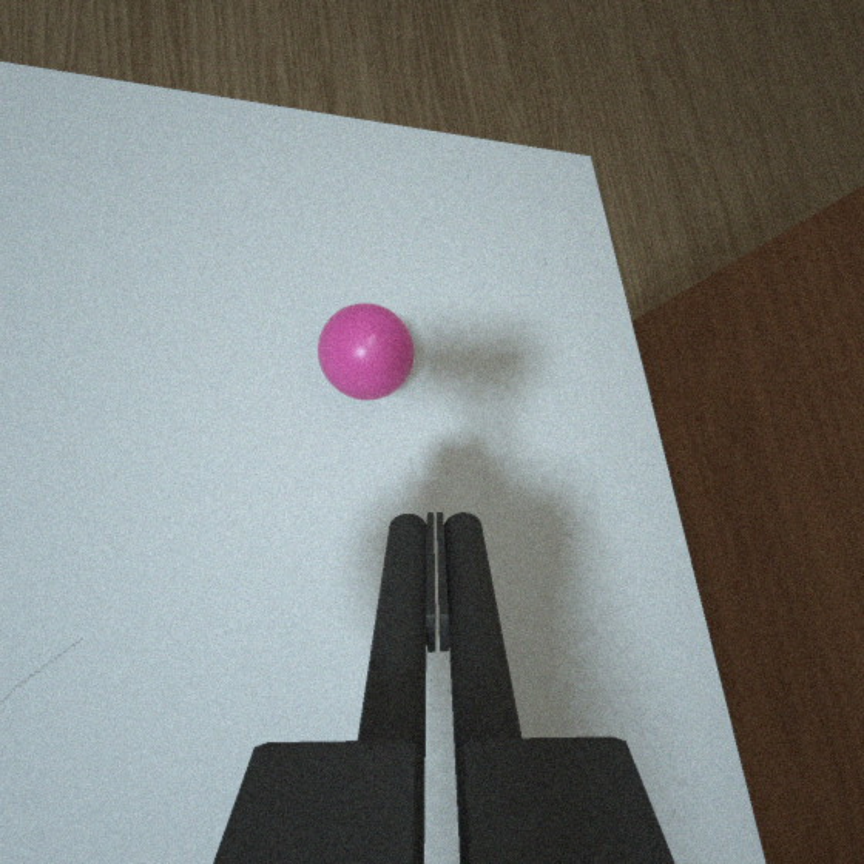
- distance gripper fingertips→the ball, in mm? A rough figure will do. Tell me briefly.
- Looks like 85 mm.
- distance gripper fingertips→the surface at column 90, row 688, in mm? A rough figure will do. Tell me briefly.
- Looks like 150 mm.
- distance gripper fingertips→the surface at column 690, row 690, in mm? A rough figure will do. Tell me briefly.
- Looks like 222 mm.
- distance gripper fingertips→the surface at column 111, row 266, in mm? A rough figure will do. Tell me briefly.
- Looks like 186 mm.
